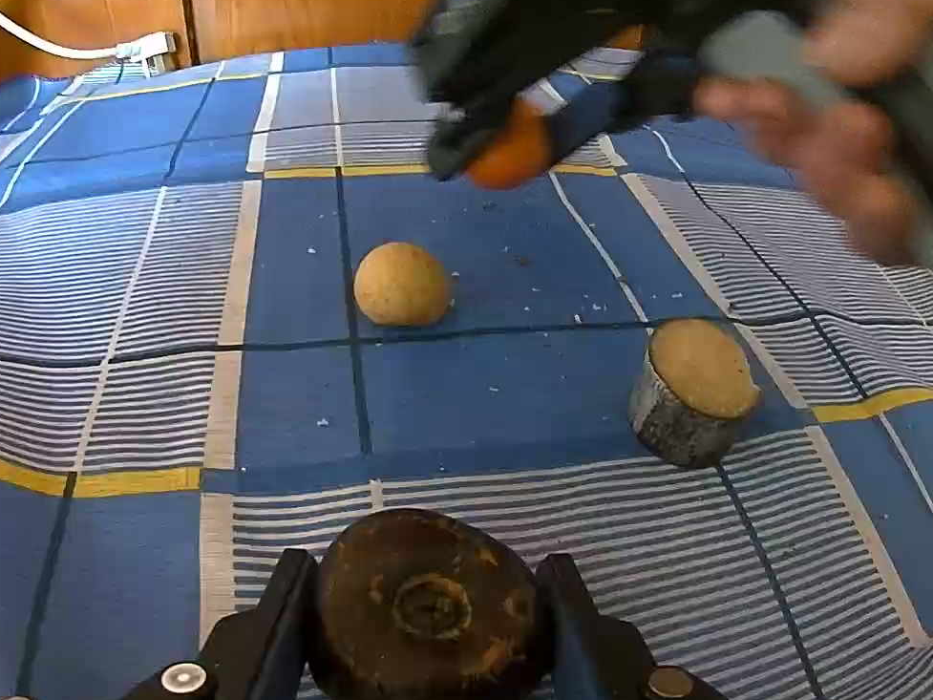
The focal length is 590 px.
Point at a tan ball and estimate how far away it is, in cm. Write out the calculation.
Position in the image: (401, 284)
Edge pixels: (352, 284), (452, 284)
Apparent size = 452 - 352 = 100 px
True size ≈ 2.9 cm
Depth = focal length · true size / apparent size = 590 · 2.9 / 100 = 17.1 cm
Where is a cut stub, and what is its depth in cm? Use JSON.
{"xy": [694, 392], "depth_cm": 13.4}
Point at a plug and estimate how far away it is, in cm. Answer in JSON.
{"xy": [147, 46], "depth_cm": 33.5}
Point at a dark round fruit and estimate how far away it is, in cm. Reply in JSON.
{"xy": [427, 619], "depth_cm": 9.5}
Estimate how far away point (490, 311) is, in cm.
18.3
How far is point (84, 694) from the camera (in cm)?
9.6
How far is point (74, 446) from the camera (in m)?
0.139
